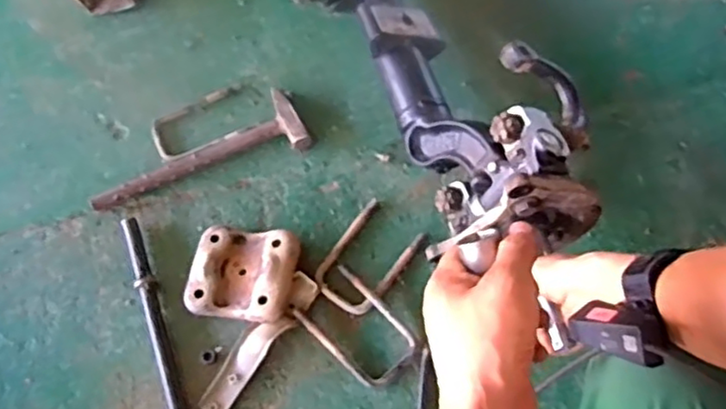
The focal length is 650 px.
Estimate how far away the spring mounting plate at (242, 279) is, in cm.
83.7
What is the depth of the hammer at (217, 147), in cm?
92.4
